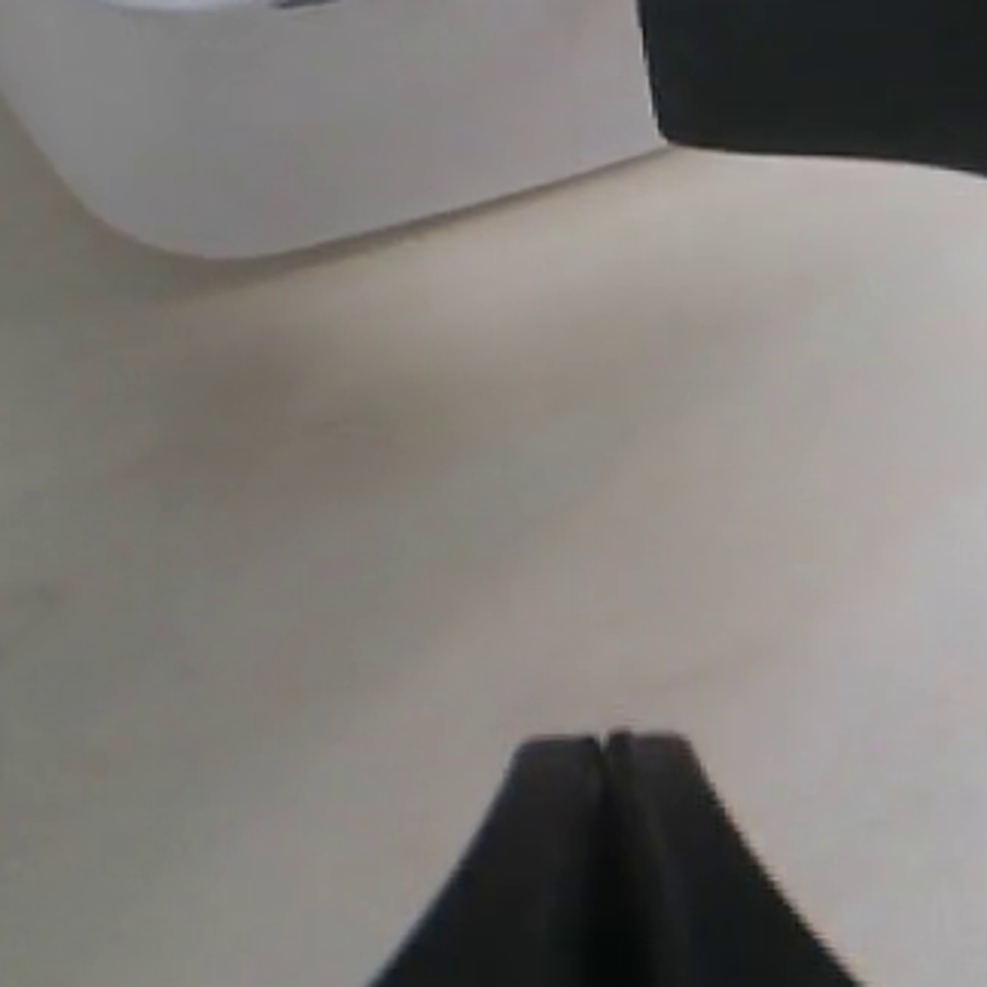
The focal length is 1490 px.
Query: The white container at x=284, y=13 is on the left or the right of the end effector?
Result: For the white container, it's left.
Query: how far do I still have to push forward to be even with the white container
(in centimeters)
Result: I'd say 6.3 centimeters.
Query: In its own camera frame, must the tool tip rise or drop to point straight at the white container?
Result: Shift up.
